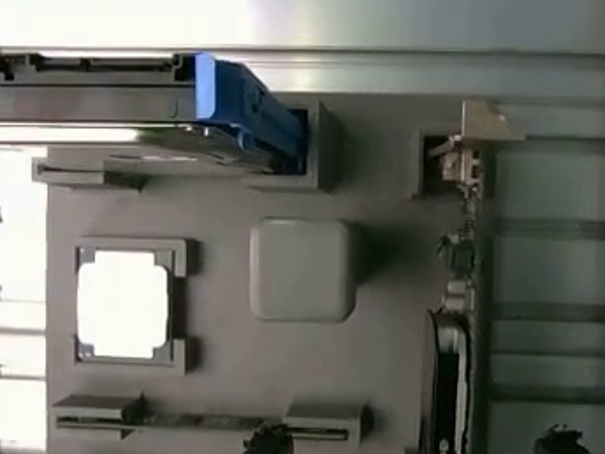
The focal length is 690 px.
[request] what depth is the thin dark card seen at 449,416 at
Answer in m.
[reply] about 0.248 metres
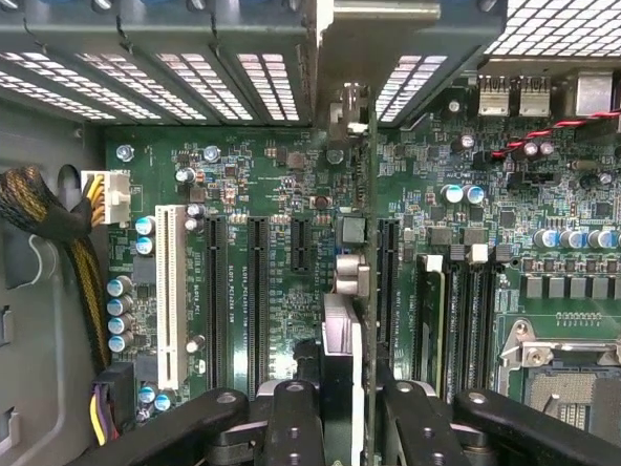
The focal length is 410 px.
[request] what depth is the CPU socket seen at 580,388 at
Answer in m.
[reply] about 0.198 metres
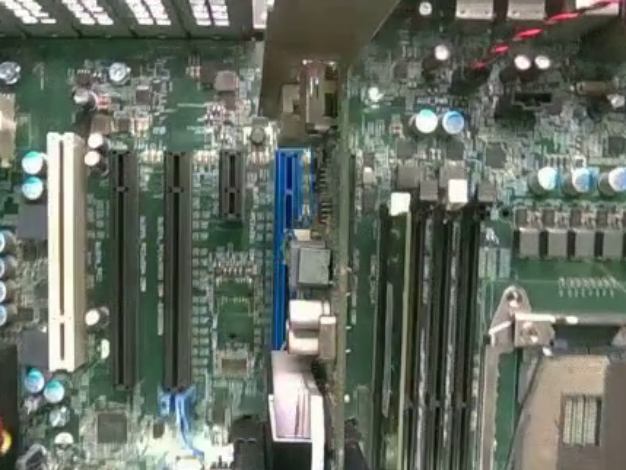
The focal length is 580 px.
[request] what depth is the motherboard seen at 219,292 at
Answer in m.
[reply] about 0.216 metres
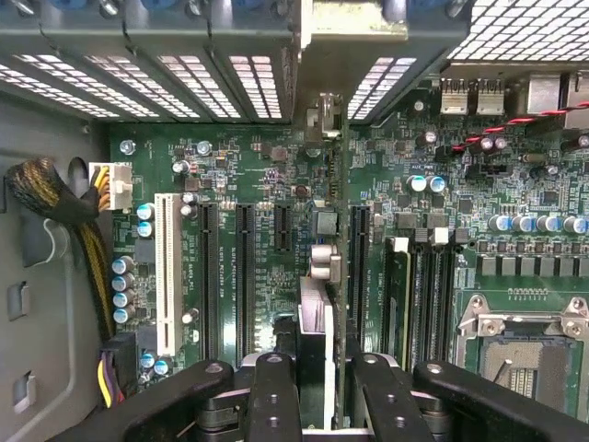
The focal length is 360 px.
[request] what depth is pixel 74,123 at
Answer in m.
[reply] about 0.173 metres
